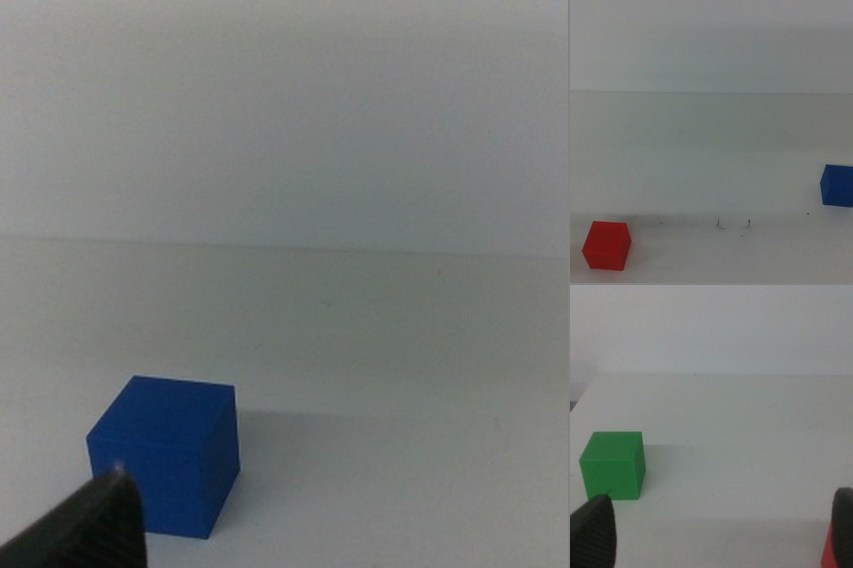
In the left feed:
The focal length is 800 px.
Measure the width of the blue cube at (165, 455) from the image. Measure in inches. 2.9
How far away does the blue cube at (165, 455) sit from the point where this was shot in inches? 13.3
